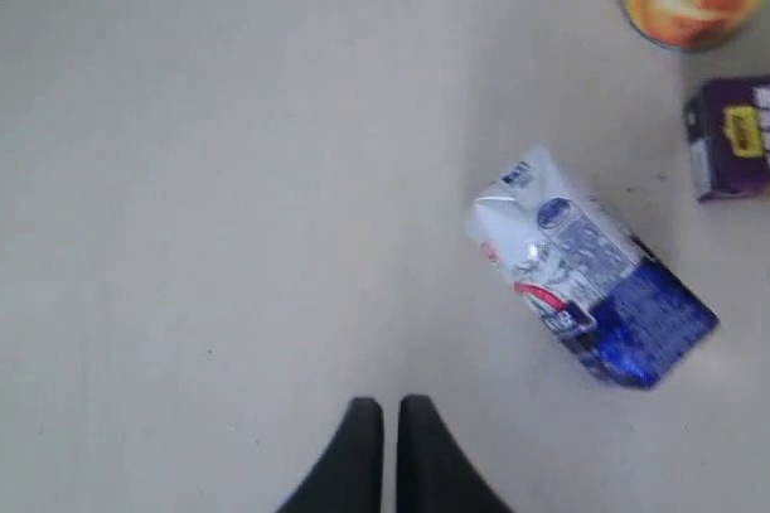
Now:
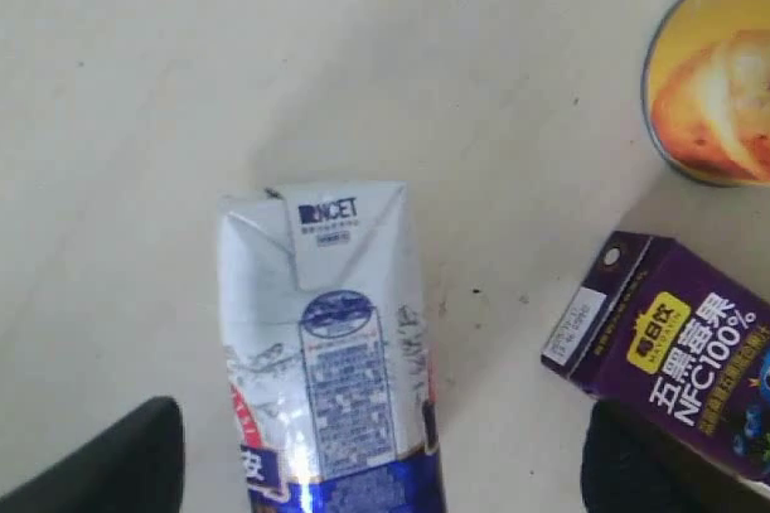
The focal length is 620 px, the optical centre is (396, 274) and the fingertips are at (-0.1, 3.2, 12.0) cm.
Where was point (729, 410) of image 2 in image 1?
out of view
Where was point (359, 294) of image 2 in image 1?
[556, 198]
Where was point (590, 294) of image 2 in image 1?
[697, 146]
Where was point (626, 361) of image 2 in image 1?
[737, 158]
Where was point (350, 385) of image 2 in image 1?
[583, 242]
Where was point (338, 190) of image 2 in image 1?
[514, 160]
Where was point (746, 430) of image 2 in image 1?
out of view
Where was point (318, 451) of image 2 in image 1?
[592, 284]
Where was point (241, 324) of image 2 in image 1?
[513, 247]
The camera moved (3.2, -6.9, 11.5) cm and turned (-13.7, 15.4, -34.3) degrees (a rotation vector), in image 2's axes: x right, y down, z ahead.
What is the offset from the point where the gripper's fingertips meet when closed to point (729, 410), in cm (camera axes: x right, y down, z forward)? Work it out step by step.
Same point in image 1: out of view, so can't triangulate
Depth: about 19.0 cm
Right of the camera = (x - centre x) * depth / focal length = (729 - 396) * 19.0 / 620 = 10.2 cm
Down from the camera = (y - centre y) * depth / focal length = (410 - 274) * 19.0 / 620 = 4.2 cm
Offset = (right, down, depth) - fingertips = (10.2, 4.2, 19.0) - (-0.1, 3.2, 12.0) = (10.3, 1.0, 7.0) cm
Between the fingers? no
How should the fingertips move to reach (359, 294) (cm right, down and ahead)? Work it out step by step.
Same point in image 1: (556, 198)
Lens distortion: small
Corrected for the turn = (556, 198) rotated by (13.7, -15.4, 34.3) degrees = (456, 112)
Shift in y = 112 - 294 = -182 px
Pixels from centre = 112 - 274 = -162 px
Depth = (focal length * move down - pixels from centre * move ahead) / shift = (620 * (-6.9) - (-162) * 11.5) / (-182) = (-4278 - (-1863)) / (-182) = -2415 / (-182) = 13.3 cm
Right of the camera = (x - centre x) * depth / focal length = (359 - 396) * 13.3 / 620 = -0.8 cm
Down from the camera = (y - centre y) * depth / focal length = (294 - 274) * 13.3 / 620 = 0.4 cm
Offset = (right, down, depth) - fingertips = (-0.8, 0.4, 13.3) - (-0.1, 3.2, 12.0) = (-0.7, -2.8, 1.3) cm
Between the fingers? no
